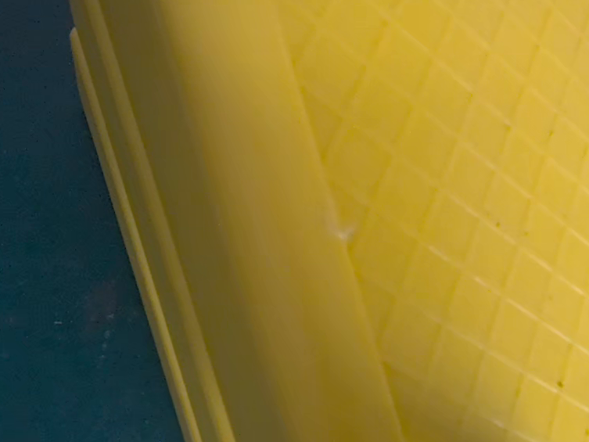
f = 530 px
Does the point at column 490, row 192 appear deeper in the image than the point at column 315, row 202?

Yes.

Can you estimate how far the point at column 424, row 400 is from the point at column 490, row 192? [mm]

Approximately 38 mm.

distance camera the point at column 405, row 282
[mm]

Approximately 87 mm.

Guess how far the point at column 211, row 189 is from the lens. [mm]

Approximately 75 mm.

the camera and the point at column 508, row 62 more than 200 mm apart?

No.

